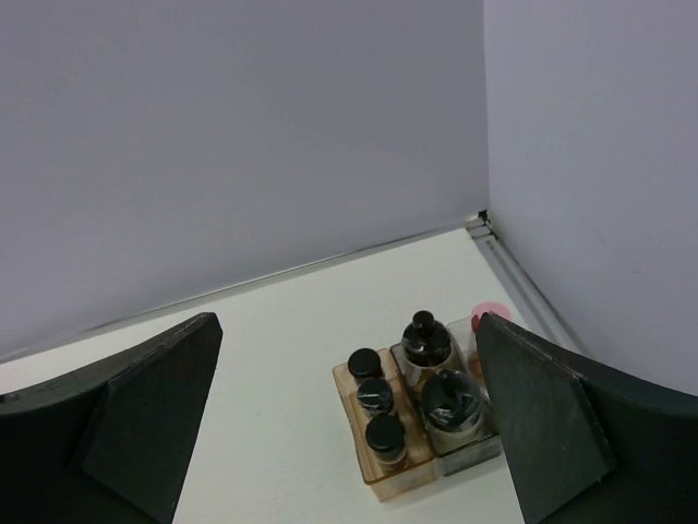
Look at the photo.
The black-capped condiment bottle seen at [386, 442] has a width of 1.5 in.
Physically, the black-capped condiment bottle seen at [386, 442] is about 2.4 in in length.
